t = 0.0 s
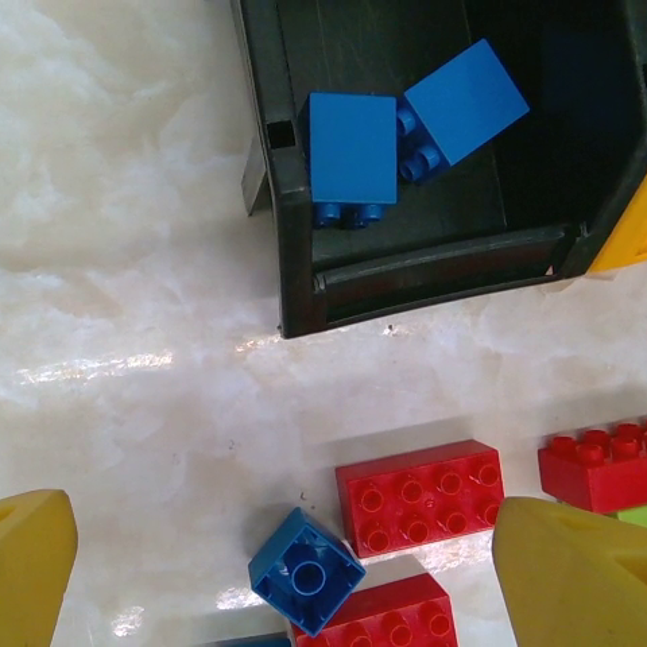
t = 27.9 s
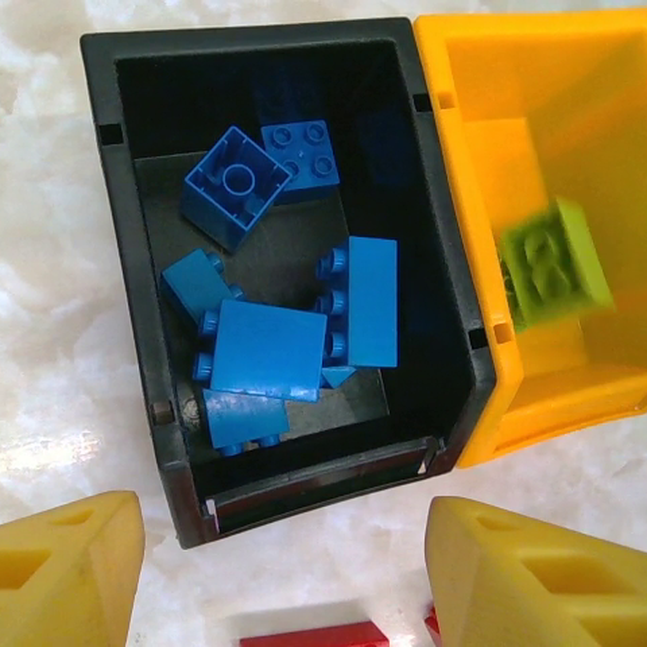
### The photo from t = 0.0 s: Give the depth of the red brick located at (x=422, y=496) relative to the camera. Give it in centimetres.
20.4 cm

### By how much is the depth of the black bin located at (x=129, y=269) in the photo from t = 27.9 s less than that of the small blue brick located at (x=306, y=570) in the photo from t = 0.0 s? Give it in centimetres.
4.1 cm

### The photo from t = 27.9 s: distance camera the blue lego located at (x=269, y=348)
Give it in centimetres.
18.4 cm

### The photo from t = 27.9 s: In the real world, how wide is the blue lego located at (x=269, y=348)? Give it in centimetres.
3.8 cm

